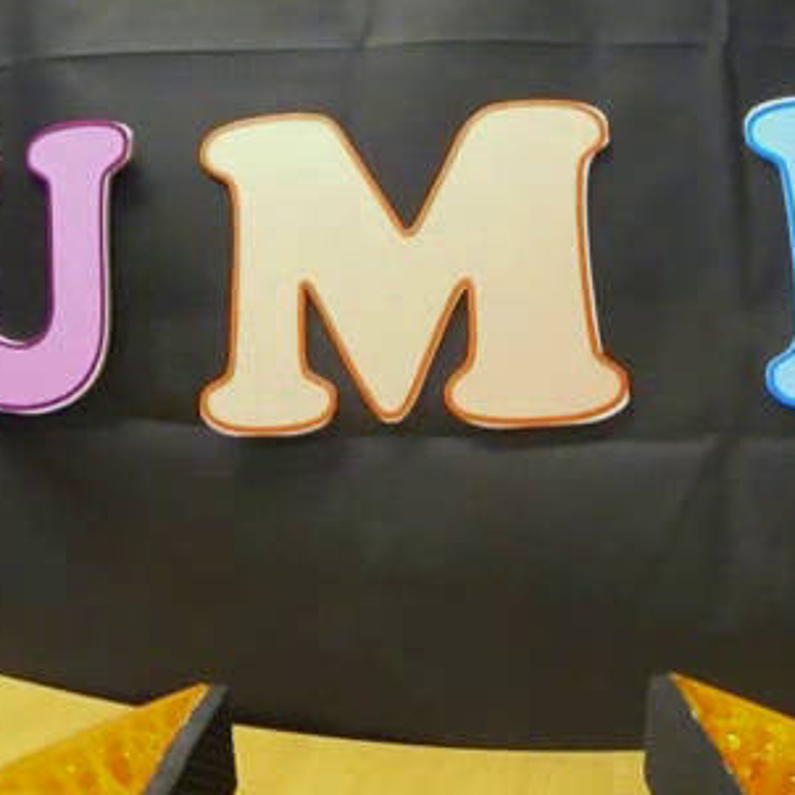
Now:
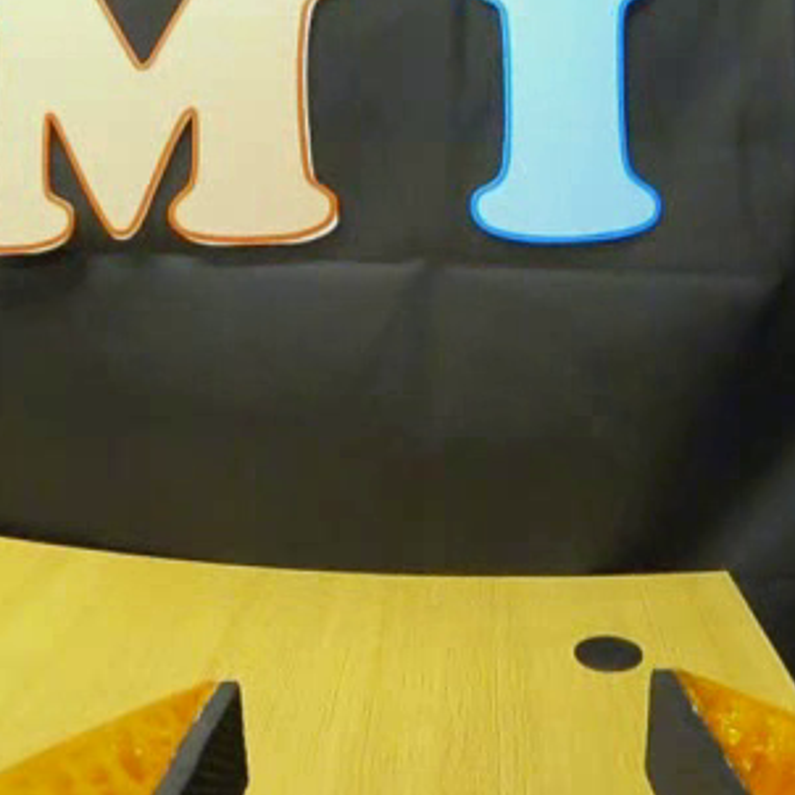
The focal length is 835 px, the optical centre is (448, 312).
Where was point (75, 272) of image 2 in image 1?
[332, 453]
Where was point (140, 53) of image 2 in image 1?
[404, 217]
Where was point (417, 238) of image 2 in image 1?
[710, 412]
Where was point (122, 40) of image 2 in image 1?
[382, 202]
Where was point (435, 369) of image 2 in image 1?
[736, 546]
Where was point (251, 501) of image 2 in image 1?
[531, 690]
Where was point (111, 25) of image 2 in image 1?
[369, 183]
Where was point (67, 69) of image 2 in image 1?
[322, 232]
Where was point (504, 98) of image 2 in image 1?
[792, 261]
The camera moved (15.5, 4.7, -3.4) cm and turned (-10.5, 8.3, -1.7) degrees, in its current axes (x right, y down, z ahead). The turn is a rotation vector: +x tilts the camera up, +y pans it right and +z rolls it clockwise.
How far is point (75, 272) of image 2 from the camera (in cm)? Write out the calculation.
In image 1: (332, 453)
Lens distortion: too large to triangulate
Depth by eye ≈ 74.9 cm
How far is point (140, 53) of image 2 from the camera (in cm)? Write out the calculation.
In image 1: (404, 217)
Lens distortion: too large to triangulate
Depth by eye ≈ 72.6 cm
